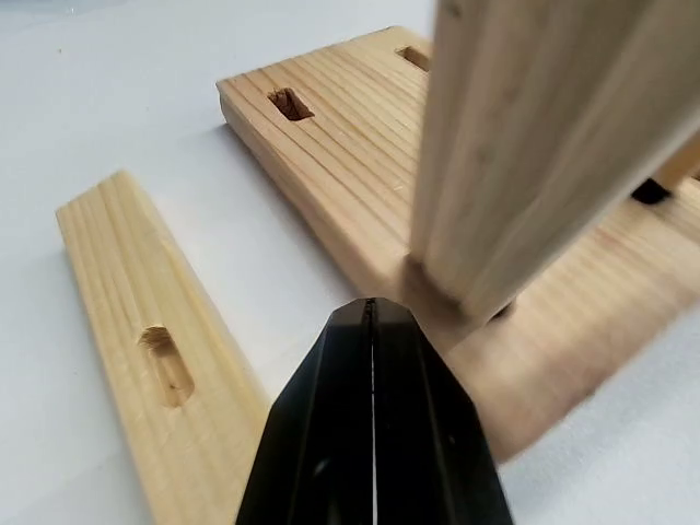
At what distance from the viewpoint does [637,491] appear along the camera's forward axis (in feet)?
0.329

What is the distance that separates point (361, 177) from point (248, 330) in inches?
3.26

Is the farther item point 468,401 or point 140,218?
point 140,218

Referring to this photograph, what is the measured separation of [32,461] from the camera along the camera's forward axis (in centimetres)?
10.8

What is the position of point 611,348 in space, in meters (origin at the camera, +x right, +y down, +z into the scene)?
(0.080, 0.020, 0.106)

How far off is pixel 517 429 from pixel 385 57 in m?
0.215

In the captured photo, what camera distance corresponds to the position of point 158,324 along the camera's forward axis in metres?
0.116

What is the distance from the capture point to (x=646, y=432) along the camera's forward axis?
10.9cm

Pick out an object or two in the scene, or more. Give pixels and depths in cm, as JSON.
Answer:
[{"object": "loose leg", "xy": [163, 372], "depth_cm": 10.8}]

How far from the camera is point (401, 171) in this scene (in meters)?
0.152

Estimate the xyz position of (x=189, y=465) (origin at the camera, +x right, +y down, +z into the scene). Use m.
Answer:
(-0.048, 0.050, 0.092)

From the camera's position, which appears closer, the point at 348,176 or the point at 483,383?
the point at 483,383

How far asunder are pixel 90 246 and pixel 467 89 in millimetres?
151

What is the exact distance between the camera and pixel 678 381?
0.117 m

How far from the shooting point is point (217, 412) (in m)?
0.099

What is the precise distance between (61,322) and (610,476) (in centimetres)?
21.0

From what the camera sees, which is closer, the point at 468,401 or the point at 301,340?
the point at 468,401

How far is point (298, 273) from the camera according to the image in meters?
0.147
